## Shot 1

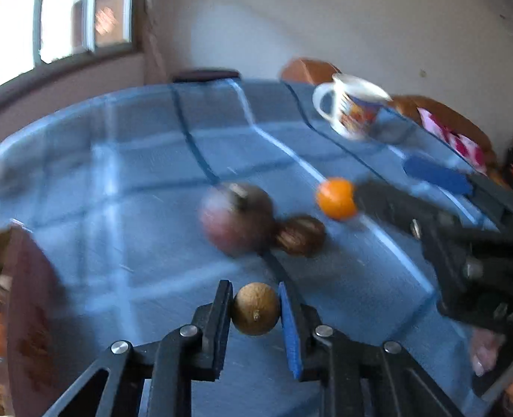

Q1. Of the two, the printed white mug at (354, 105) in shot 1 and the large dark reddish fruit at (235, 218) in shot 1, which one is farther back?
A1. the printed white mug

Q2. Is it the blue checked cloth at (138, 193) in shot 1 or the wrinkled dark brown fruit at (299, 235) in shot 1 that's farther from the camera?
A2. the blue checked cloth

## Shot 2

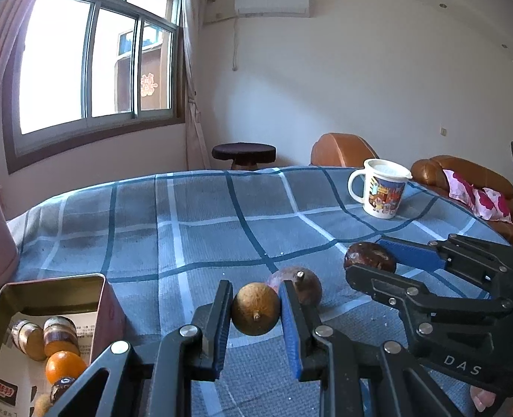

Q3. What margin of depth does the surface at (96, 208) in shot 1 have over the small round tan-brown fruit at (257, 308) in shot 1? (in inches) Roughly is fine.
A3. about 3 inches

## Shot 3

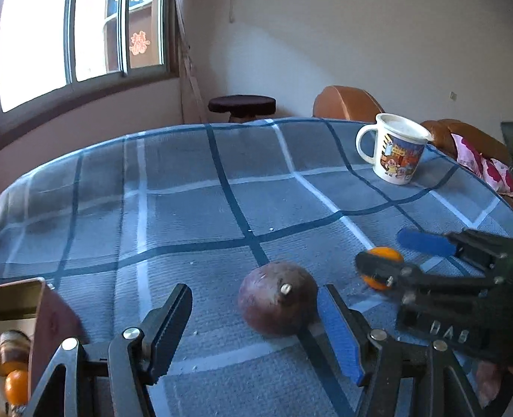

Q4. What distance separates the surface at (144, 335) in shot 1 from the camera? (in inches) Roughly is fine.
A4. about 4 inches

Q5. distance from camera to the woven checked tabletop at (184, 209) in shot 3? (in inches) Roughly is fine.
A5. about 10 inches

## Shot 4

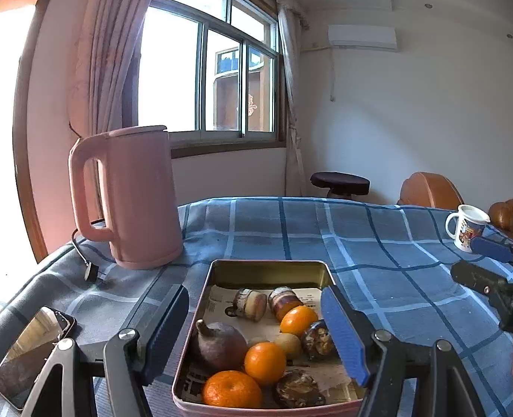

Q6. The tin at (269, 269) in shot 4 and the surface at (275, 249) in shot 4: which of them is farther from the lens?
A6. the surface at (275, 249) in shot 4

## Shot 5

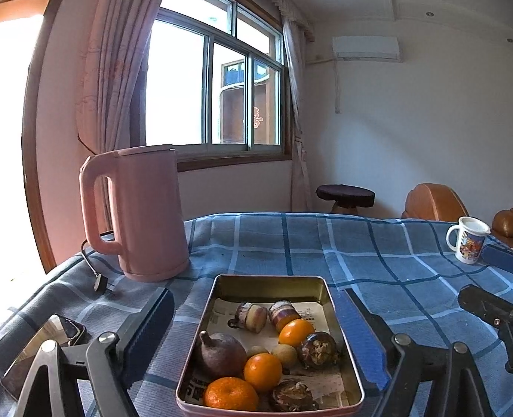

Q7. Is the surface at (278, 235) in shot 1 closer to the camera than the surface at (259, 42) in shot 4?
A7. yes

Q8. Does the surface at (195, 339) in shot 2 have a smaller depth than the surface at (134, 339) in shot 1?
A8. yes

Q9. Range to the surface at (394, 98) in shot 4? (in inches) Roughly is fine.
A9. about 79 inches

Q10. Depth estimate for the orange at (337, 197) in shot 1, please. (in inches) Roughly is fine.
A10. about 7 inches

